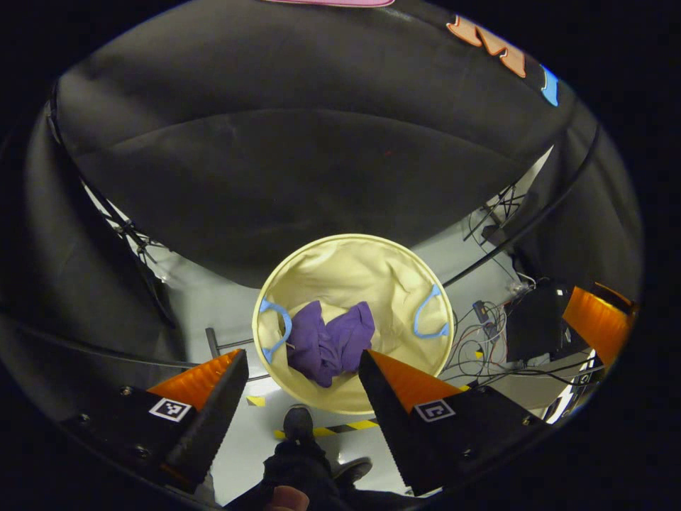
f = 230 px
Operator: Can you tell how far the laundry hamper at pixel column 306, row 257 is from the camera?
Robot: Around 0.363 m.
Operator: Now find how far the purple clothes at pixel column 330, row 342 is from the laundry hamper at pixel column 306, row 257.
Robot: Around 0.319 m.
Operator: Is the spot at pixel column 385, row 129 nearer the camera than the purple clothes at pixel column 330, row 342, or is it the reverse?
Robot: The spot at pixel column 385, row 129.
Operator: Determine whether the spot at pixel column 277, row 207 is located at a distance greater than 0.5 m from the camera. Reply YES or NO.
Robot: NO.
Operator: Check which of the spot at pixel column 173, row 270 and the spot at pixel column 212, row 257 is farther from the camera.
Robot: The spot at pixel column 173, row 270.
Operator: What is the distance between the spot at pixel column 277, row 207 and the spot at pixel column 385, row 129, measured point to point?
Robot: Around 0.279 m.
